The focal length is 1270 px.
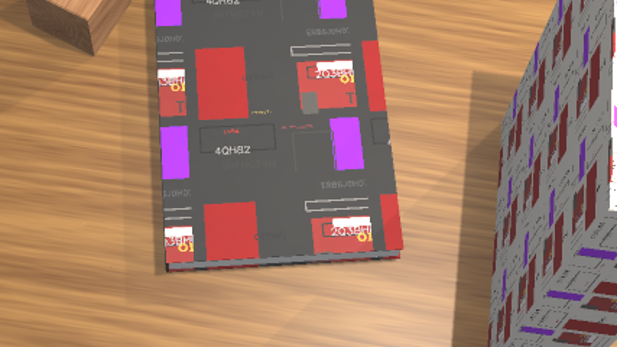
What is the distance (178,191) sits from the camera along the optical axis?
3.023 ft

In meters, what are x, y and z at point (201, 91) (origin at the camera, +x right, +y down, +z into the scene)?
(-0.080, -0.061, 0.955)

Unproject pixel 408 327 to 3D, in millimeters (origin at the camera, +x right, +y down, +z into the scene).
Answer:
(71, 110, 912)

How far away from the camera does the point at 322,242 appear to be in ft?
2.99

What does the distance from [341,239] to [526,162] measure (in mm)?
147

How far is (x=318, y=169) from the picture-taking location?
935mm

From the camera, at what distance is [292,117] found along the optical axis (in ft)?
3.12

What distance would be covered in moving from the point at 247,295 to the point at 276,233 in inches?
1.94

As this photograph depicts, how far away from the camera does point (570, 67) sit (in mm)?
750

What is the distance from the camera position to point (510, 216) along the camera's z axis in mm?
885

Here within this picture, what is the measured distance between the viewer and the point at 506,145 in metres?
0.94

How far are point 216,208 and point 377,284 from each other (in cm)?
12.9

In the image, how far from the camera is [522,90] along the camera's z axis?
90.7 centimetres
